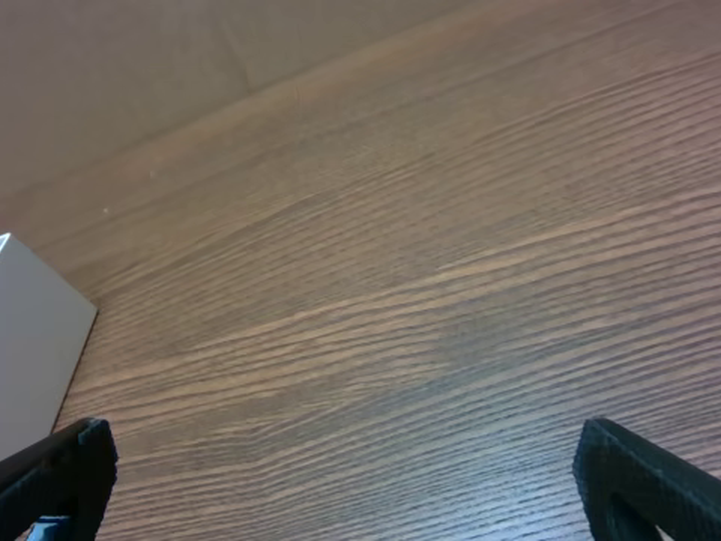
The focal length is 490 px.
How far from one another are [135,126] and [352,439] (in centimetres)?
52.2

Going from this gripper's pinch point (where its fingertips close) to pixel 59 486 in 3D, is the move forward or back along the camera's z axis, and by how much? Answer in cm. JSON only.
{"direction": "back", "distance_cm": 1.9}

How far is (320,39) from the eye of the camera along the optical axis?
55.3 centimetres

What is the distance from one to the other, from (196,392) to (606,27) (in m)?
0.433

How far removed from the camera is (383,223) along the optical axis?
34.4 cm

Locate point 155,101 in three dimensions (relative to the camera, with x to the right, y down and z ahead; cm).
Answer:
(-24.9, -20.6, 57.8)

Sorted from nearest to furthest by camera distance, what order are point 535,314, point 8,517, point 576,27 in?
1. point 8,517
2. point 535,314
3. point 576,27

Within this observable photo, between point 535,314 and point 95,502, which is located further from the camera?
point 535,314

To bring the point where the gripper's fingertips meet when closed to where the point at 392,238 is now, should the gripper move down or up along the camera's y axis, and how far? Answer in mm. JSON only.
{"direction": "up", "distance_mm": 56}

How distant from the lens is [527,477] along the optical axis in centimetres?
20.7

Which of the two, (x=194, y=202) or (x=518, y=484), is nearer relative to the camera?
(x=518, y=484)

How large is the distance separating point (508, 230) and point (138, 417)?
10.15 inches

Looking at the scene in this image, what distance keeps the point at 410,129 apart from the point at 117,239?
294 mm

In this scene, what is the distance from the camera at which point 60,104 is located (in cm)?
56.7

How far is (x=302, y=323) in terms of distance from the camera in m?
0.308

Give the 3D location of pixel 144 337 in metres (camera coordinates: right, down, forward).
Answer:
(-0.158, 0.049, 0.350)

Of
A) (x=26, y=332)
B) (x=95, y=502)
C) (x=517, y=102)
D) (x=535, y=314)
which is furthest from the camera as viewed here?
(x=517, y=102)

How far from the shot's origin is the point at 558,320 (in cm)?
25.1

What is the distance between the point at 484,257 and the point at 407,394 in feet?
0.319

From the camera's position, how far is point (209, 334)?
1.080ft

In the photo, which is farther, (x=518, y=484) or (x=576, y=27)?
(x=576, y=27)

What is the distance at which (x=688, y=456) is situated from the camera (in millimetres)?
194

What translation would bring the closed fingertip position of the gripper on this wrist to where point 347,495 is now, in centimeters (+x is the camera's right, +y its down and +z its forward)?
(-0.1, 7.0, 13.2)

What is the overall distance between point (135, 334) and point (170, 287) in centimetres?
4.4

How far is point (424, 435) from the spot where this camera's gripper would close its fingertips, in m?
0.150

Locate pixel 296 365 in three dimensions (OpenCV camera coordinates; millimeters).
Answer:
(-38, 56, 287)

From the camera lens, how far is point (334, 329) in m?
0.295
